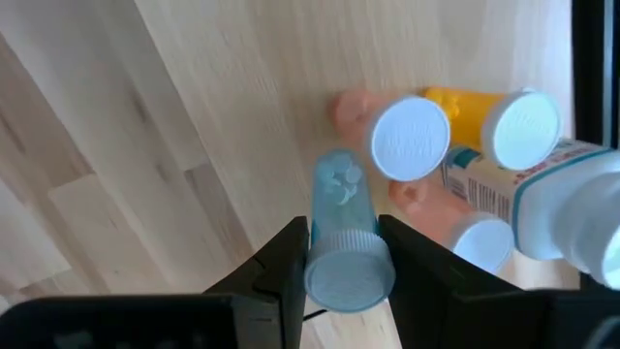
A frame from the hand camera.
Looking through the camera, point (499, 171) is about thirteen centimetres away.
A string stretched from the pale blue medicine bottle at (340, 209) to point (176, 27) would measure ten centimetres.
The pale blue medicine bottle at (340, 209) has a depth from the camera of ten centimetres.
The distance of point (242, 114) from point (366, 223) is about eight centimetres.
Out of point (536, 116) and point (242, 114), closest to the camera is point (536, 116).
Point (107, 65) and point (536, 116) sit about twenty centimetres from each other.
